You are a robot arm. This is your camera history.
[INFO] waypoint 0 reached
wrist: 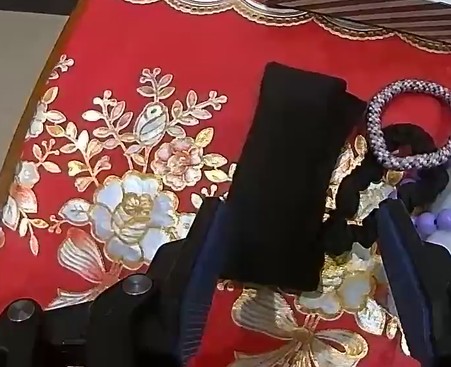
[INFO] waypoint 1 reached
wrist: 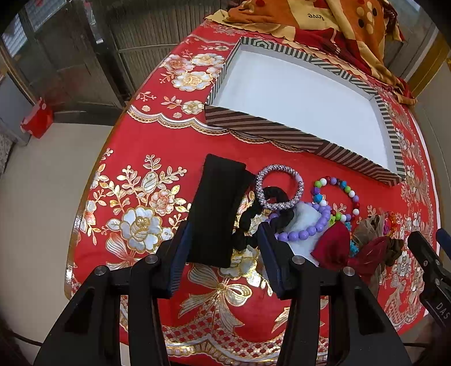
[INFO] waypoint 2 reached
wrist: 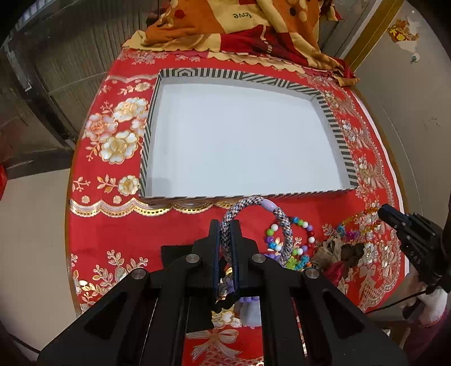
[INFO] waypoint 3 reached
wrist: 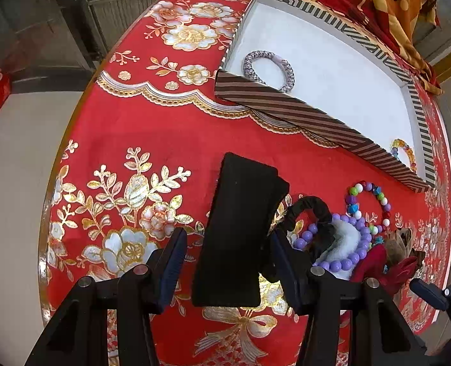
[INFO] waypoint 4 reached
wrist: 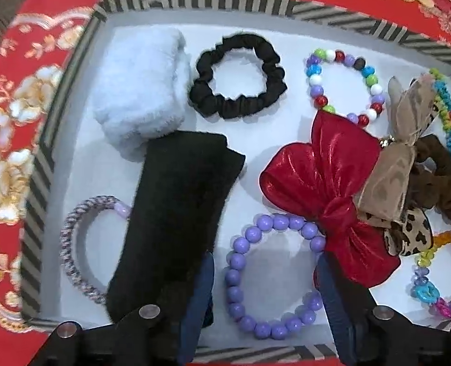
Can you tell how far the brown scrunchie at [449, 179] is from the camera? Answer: Roughly 155 millimeters.
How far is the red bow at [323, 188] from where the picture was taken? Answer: Roughly 151 millimeters.
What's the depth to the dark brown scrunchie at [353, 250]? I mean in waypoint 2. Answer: Roughly 209 millimeters.
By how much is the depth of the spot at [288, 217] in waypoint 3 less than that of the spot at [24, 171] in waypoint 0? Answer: 71 millimeters.
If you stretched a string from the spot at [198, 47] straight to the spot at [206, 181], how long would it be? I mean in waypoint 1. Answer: Roughly 318 millimeters.
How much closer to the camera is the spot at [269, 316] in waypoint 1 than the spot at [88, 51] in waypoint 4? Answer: 28 millimeters.
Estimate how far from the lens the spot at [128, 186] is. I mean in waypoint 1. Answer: Roughly 188 millimeters.
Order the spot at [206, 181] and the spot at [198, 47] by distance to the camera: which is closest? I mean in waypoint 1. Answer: The spot at [206, 181].
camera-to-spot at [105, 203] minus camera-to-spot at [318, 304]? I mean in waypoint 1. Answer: Roughly 127 millimeters.
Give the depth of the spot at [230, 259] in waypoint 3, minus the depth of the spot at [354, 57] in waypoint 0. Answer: -97 millimeters.
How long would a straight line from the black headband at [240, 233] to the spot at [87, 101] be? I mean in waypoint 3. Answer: Roughly 174 millimeters.
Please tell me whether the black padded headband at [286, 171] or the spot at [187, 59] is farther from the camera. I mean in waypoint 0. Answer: The spot at [187, 59].
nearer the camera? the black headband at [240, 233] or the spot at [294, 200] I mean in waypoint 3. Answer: The black headband at [240, 233].
